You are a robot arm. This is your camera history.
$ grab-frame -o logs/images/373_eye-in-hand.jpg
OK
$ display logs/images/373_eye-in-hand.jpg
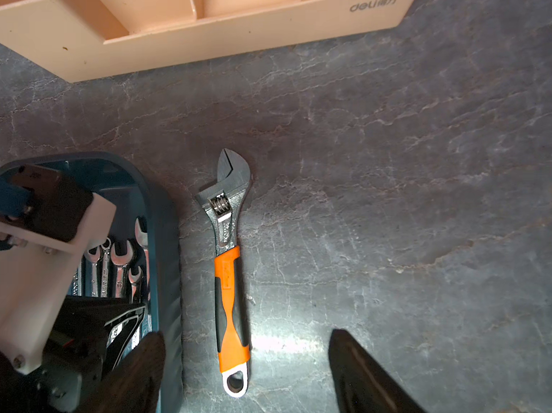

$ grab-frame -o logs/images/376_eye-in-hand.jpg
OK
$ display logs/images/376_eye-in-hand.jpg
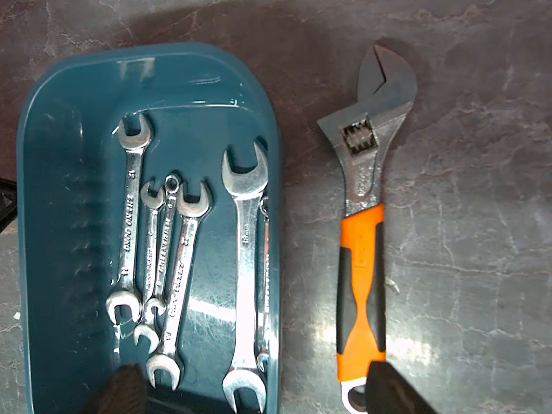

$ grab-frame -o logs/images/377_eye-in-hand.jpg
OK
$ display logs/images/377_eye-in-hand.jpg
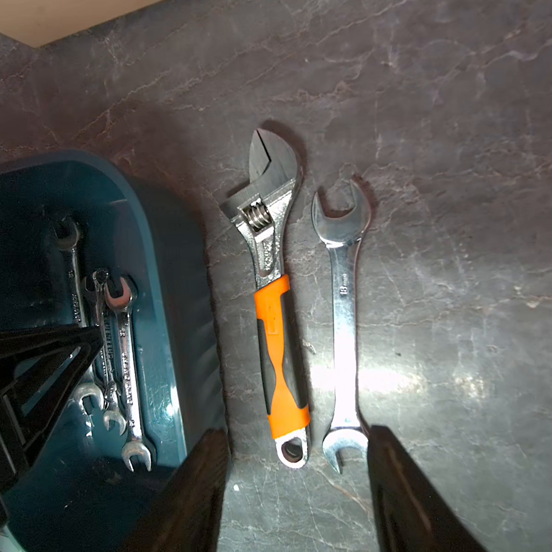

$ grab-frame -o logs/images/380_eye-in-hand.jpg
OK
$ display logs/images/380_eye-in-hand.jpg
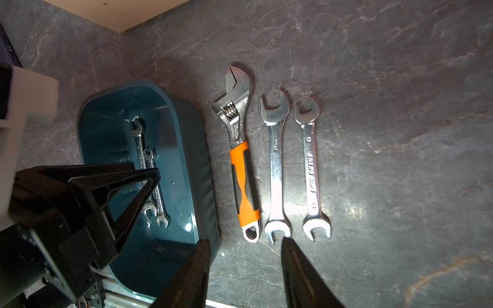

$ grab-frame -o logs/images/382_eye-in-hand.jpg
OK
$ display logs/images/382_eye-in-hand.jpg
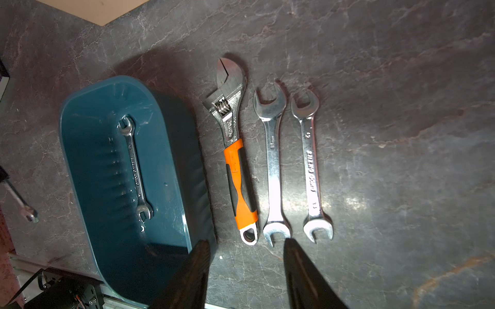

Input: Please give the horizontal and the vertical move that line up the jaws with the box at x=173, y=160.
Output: Left 67mm, up 10mm.
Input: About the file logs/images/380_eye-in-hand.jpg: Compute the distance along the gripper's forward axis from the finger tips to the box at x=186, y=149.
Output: Approx. 97mm.
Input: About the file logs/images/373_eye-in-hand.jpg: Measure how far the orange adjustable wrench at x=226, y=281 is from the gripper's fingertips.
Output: Approx. 117mm.
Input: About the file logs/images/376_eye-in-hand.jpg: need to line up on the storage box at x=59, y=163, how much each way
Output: Left 132mm, up 7mm.
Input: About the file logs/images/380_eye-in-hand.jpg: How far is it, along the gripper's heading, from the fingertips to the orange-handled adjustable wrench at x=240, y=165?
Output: Approx. 118mm.
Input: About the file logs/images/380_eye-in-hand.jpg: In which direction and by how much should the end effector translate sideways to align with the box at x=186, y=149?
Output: Left 60mm.
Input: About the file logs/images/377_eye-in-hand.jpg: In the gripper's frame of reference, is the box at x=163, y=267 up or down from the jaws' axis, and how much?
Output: Up 20mm.
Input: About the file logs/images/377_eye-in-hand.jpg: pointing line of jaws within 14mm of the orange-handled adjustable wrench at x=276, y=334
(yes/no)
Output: No.
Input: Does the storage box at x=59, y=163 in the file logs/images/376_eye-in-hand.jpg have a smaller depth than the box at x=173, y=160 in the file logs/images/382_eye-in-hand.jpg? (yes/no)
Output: No.
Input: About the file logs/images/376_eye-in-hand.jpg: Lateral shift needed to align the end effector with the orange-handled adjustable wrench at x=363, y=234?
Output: Right 63mm.
